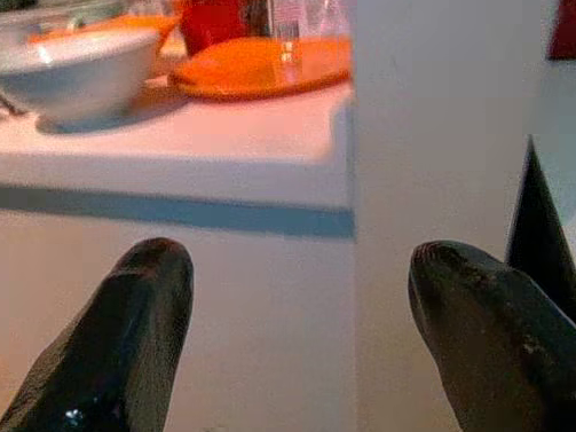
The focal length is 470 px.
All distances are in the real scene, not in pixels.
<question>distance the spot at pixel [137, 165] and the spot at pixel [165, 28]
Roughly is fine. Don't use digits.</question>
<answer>twenty-five centimetres</answer>
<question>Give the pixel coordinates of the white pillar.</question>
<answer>[449, 122]</answer>
